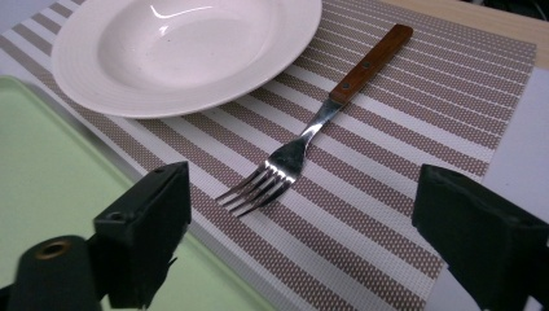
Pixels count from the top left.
Next: the wooden-handled steel fork located at 308,136 or the shallow white ceramic plate located at 175,48, which is closer to the camera? the wooden-handled steel fork
Camera distance of the brown-striped woven placemat located at 403,123? Roughly is fine. around 0.19 m
Say the depth of the surface at 80,202. Roughly is fine. around 0.18 m
